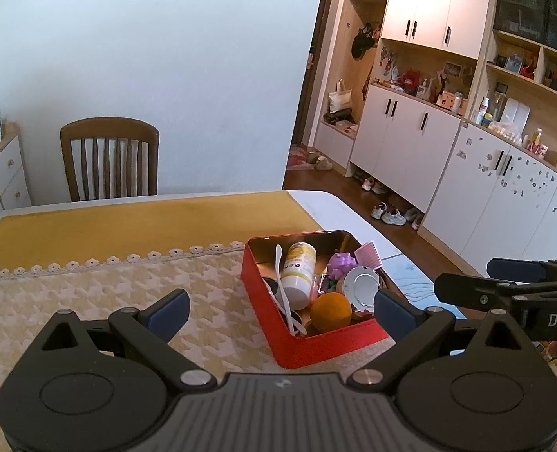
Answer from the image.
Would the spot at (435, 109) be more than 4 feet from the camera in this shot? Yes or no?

yes

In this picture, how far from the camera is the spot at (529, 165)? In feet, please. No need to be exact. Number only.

4

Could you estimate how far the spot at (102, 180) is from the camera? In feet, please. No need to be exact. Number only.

4

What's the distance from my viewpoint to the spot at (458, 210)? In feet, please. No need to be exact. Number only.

6

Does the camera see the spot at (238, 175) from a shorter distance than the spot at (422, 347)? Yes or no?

no

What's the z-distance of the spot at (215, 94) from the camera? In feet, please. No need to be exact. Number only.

4

